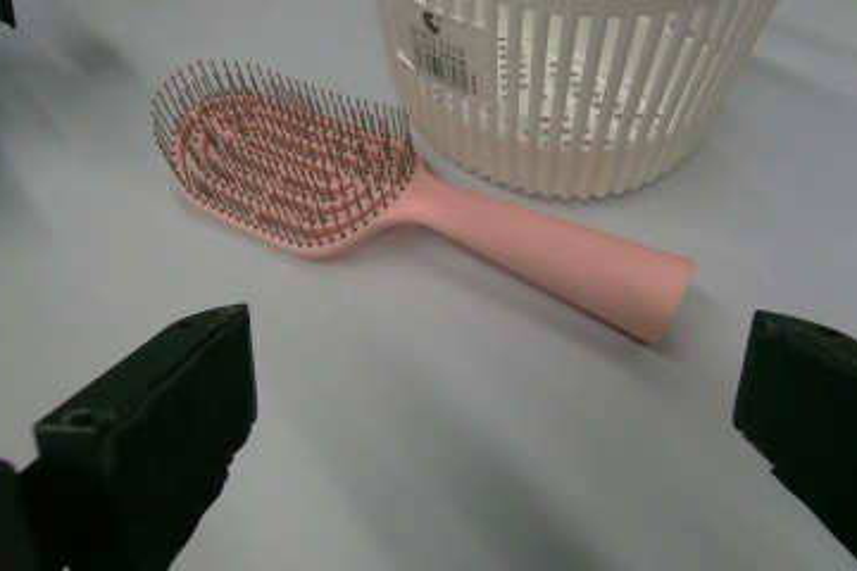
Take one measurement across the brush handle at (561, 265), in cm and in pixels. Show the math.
Real size ≈ 9.5 cm
Opposite edges: (413, 215), (677, 304)
Size in the image = sqrt((677 - 413)^2 + (304 - 215)^2) = 279 px
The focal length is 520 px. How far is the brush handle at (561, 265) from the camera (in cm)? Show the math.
Distance = focal length * real size / size in the image = 520 * 9.5 / 279 = 17.7 cm
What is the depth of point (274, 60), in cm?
28.8
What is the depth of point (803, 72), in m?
0.248
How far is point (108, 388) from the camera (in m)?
0.064
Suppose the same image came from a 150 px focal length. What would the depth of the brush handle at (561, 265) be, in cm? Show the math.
Distance = focal length * real size / size in the image = 150 * 9.5 / 279 = 5.1 cm
